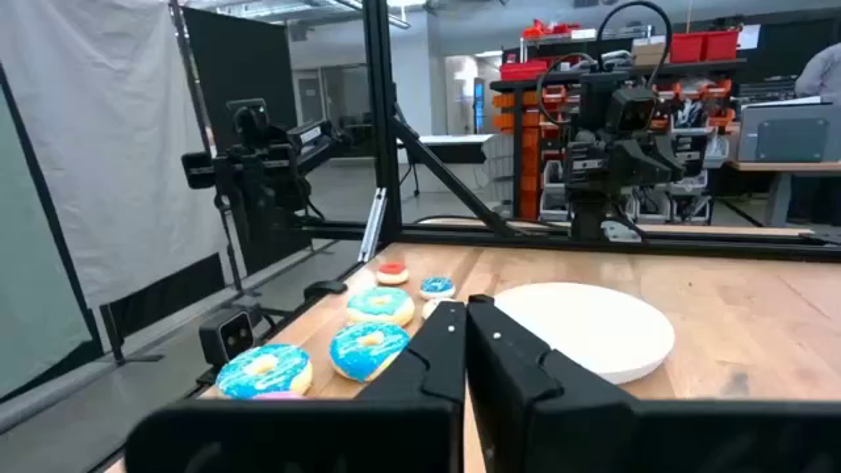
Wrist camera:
The blue donut at (x=360, y=355) doesn't move. Which way, right or left, does the white plate at (x=594, y=322) need to travel in the image to reach it? Answer: left
Should the gripper move down or up in the image if it needs to close in on the white plate at (x=594, y=322)? Answer: down
